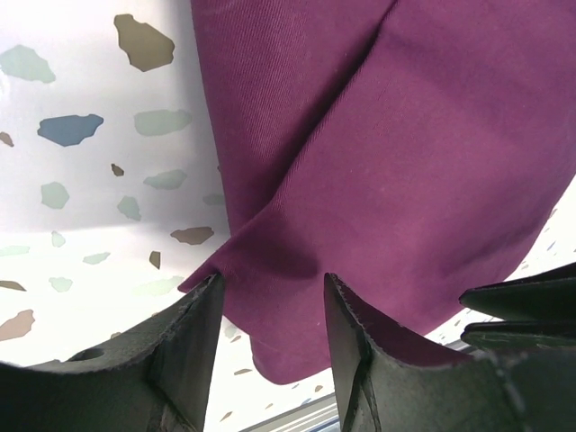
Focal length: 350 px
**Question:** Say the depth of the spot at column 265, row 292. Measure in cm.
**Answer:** About 16.2cm.

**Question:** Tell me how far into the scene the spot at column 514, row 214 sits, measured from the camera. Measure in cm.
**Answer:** About 21.9cm.

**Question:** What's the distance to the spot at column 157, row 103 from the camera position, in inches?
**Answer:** About 5.0in.

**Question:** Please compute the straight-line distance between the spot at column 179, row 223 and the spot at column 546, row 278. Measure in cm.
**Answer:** About 20.4cm.

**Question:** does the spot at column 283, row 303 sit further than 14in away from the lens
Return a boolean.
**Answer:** False

